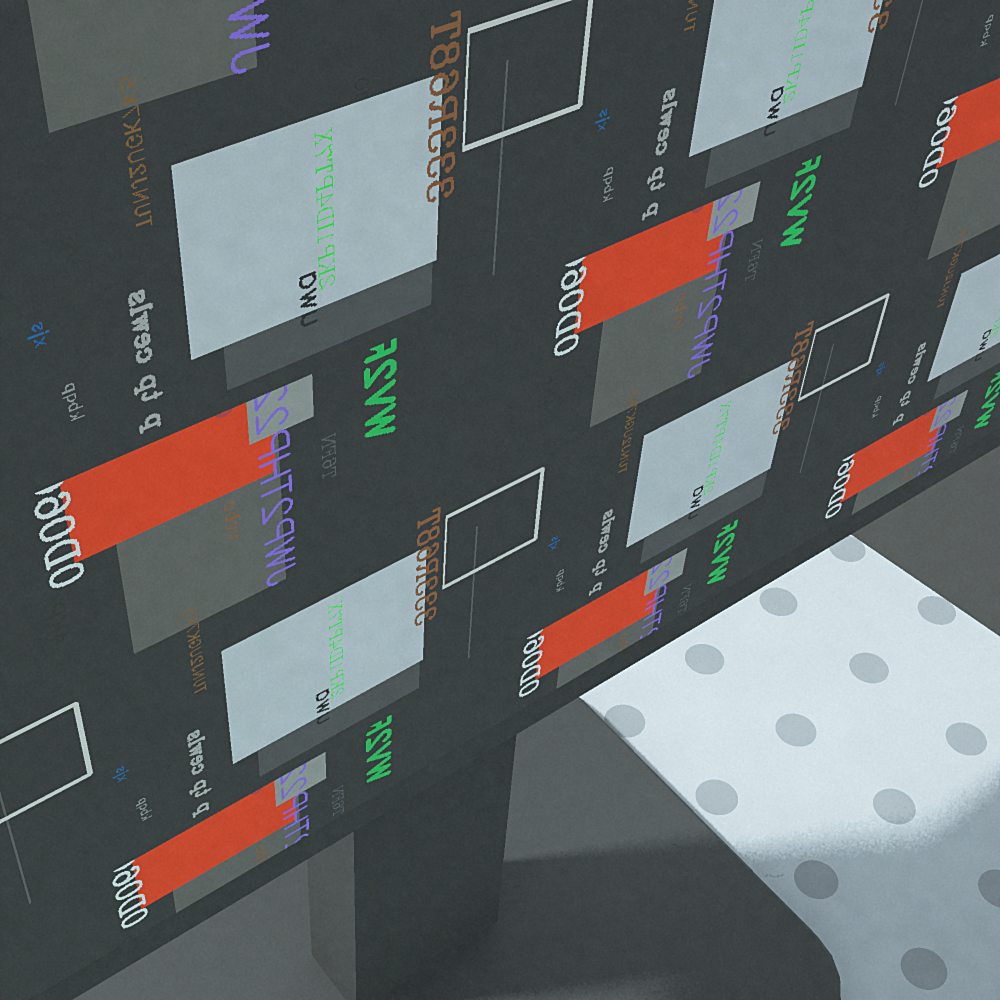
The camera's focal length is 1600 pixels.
> Estimate depth: the surface at (633, 290). [cm] Number only.
33.9
> whats closer to the camera the surface at (919, 25) or the surface at (1, 748)
surface at (1, 748)
> Find out if the surface at (79, 943) is farther than 75 cm from the camera
True or false?
false
> The surface at (256, 486) is how far from the camera? [cm] Number only.
30.0
> Depth estimate for the surface at (668, 595), please. [cm] Number only.
43.4
> Please compute the straight-line distance between the surface at (722, 368) and the surface at (1, 748). [cm] Number only.
18.5
> What's the depth to the surface at (722, 368)? [cm] Number only.
38.1
